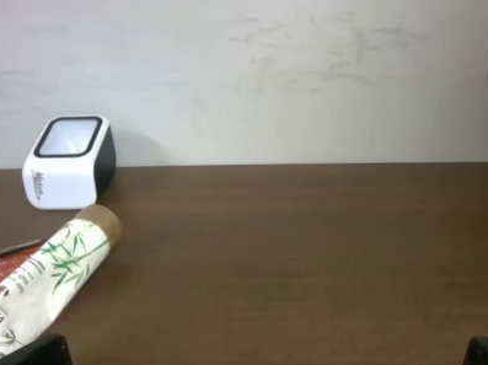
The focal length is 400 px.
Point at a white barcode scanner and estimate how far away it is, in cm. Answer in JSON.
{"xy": [69, 164], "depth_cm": 49.1}
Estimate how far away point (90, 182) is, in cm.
49.6
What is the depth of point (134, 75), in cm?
56.8
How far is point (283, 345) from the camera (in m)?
0.313
